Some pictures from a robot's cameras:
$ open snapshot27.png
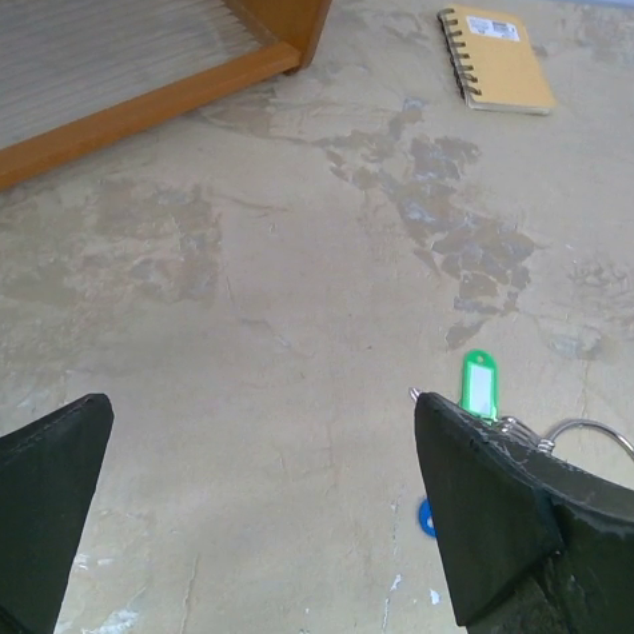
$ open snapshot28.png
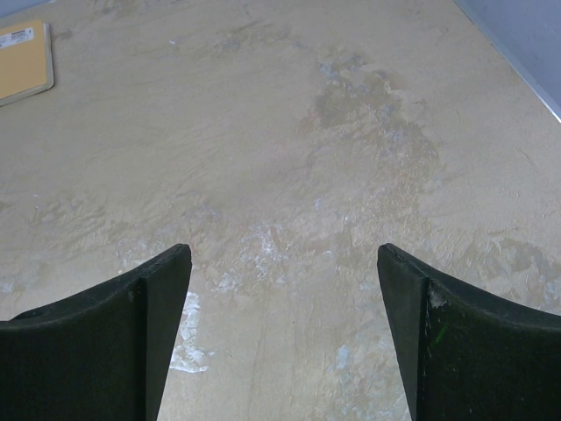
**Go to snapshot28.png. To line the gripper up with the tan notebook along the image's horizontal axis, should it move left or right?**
left

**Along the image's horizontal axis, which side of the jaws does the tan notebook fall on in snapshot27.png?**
right

